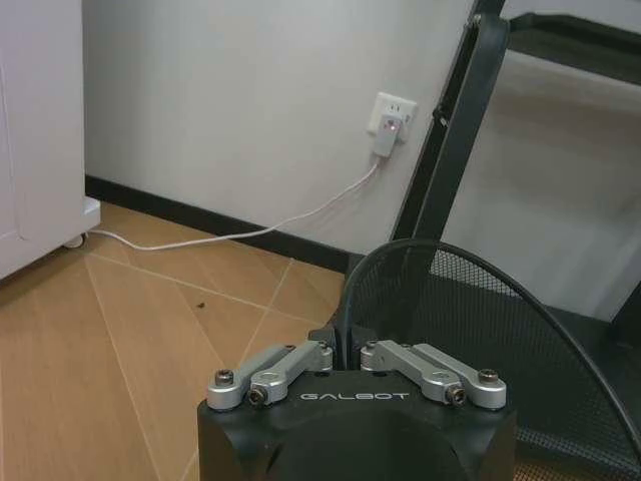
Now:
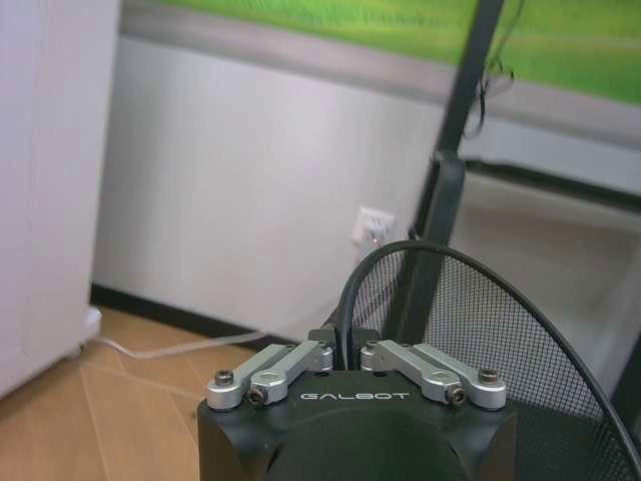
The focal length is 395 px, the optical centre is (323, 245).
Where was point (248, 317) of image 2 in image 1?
[253, 213]
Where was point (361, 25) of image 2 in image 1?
out of view
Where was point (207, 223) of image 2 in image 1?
[208, 110]
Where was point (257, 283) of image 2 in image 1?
[264, 176]
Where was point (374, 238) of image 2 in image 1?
[391, 126]
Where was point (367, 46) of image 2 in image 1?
out of view
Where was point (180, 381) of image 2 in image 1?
[187, 273]
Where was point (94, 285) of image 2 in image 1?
[89, 176]
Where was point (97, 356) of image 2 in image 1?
[101, 247]
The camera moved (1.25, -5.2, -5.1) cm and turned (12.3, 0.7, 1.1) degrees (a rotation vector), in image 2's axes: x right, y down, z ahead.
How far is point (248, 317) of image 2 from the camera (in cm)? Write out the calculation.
Same point in image 1: (253, 213)
Lens distortion: small
With the camera's turn undone = (253, 213) rotated by (-12.3, -0.7, -1.1) degrees = (248, 300)
Disparity in y = 300 - 317 = -17 px
Pixels from centre = 300 - 245 = 55 px
Depth = (focal length * move down - pixels from centre * move ahead) / disparity = (395 * (-5.2) - 55 * (-5.1)) / (-17) = (-2054 - (-280.5)) / (-17) = -1773.5 / (-17) = 104.3 cm
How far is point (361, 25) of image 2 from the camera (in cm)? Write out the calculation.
Same point in image 1: out of view, so can't triangulate
Estimated depth ~ 85.1 cm
